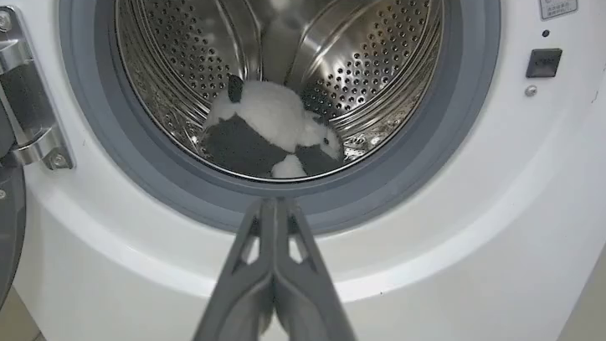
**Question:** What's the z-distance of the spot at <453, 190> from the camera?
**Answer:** 38.8 centimeters

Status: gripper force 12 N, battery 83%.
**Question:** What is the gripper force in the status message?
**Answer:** 12 N

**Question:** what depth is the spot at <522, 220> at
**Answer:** 37.7 centimeters

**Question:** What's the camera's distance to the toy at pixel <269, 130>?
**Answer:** 57.6 centimeters

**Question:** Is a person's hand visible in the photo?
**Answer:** No, there is no hand in view.

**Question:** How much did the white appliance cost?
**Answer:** I can't tell its price from a photo.

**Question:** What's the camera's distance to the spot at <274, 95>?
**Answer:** 59.4 centimeters

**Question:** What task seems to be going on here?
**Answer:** The gripper seems to be putting a soft toy into a washing machine or taking it out.

